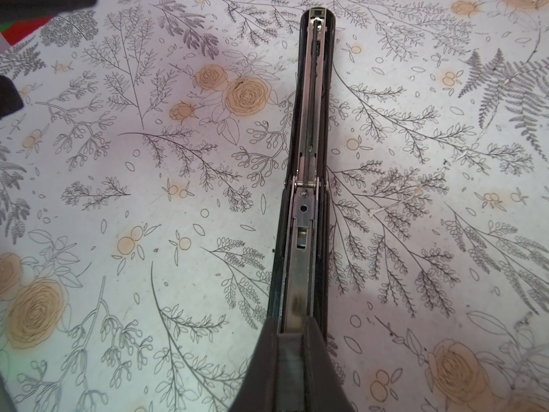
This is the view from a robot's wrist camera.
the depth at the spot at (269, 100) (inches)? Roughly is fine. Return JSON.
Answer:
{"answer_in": 7}
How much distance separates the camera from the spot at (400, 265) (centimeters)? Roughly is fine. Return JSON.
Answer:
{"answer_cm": 14}
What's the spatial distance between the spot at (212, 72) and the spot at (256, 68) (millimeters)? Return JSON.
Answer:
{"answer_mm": 40}
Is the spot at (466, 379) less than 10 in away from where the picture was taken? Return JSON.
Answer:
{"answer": true}
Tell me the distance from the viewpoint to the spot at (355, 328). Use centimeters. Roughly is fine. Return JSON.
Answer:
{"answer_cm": 13}
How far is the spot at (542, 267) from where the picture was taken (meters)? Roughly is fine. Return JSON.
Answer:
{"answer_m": 0.12}
